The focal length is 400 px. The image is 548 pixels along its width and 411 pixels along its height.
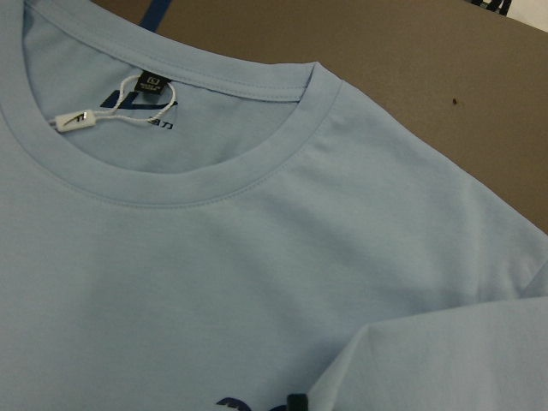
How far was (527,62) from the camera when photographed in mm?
262

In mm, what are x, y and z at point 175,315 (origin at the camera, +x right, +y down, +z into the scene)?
(-46, 52, 186)

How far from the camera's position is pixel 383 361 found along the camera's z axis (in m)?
0.18

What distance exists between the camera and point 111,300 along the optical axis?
0.602 feet

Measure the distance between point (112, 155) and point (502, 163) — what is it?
222 mm

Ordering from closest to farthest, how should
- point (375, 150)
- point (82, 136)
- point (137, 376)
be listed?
point (137, 376)
point (82, 136)
point (375, 150)

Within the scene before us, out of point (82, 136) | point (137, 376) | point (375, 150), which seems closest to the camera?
point (137, 376)

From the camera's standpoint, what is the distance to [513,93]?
9.95 inches

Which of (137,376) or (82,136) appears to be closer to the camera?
(137,376)

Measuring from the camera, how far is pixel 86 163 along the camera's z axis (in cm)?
19.8

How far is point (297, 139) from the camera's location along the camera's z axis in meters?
0.22

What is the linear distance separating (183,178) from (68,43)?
0.10m

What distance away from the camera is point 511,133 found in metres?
0.24

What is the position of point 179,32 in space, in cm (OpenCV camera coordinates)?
(-5.5, -9.9, 22.8)

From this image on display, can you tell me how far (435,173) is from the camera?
228mm

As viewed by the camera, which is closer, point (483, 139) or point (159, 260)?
point (159, 260)

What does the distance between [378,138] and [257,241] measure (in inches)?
3.65

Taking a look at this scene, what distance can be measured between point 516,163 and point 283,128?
0.470 ft

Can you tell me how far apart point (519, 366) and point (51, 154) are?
26.2 cm

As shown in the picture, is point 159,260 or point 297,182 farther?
point 297,182

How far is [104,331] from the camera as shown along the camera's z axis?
0.18 metres

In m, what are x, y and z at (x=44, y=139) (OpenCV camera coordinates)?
(-0.116, -0.033, 0.198)

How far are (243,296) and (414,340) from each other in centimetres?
8.4
